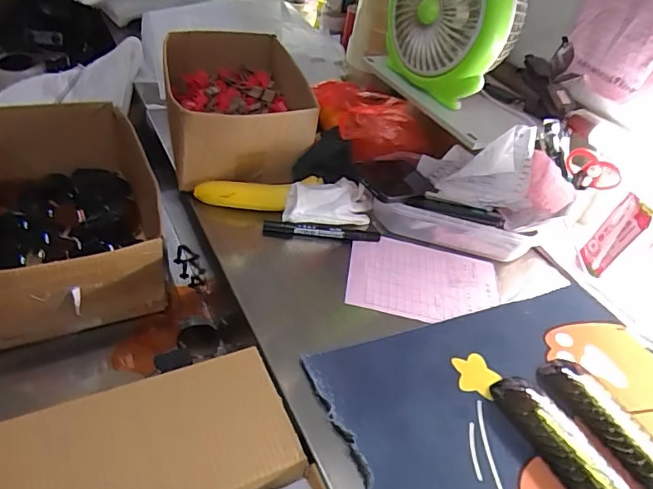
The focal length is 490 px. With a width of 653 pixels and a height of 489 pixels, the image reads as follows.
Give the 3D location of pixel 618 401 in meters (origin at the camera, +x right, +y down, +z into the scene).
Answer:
(0.326, 0.176, 0.569)

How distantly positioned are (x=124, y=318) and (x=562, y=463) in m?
0.569

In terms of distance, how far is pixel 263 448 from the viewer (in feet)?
1.534

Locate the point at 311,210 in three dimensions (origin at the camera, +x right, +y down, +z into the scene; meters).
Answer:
(-0.021, -0.049, 0.698)

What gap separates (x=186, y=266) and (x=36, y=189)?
0.325 m

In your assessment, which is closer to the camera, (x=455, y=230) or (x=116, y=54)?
(x=455, y=230)

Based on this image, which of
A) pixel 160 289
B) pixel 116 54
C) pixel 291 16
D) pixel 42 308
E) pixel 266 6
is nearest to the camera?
pixel 42 308

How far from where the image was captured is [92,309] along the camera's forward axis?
64.9cm

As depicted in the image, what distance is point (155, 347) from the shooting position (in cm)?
69.9

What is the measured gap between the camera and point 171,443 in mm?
452

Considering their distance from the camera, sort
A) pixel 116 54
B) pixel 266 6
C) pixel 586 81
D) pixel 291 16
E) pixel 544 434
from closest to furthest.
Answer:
pixel 544 434 < pixel 586 81 < pixel 116 54 < pixel 266 6 < pixel 291 16

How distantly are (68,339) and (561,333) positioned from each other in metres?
0.663

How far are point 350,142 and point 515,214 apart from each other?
0.268 metres

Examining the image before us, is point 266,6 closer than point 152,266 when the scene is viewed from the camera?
No

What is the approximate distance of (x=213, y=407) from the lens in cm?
48.6

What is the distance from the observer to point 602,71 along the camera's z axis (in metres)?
0.731

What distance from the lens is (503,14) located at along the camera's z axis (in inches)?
25.85

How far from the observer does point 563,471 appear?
485mm

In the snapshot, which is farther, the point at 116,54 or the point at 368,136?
the point at 116,54

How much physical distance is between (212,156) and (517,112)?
48.1 centimetres

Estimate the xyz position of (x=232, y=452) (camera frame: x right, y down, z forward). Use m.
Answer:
(-0.089, 0.195, 0.460)

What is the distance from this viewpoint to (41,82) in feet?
3.547

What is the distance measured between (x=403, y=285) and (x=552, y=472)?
26.6cm
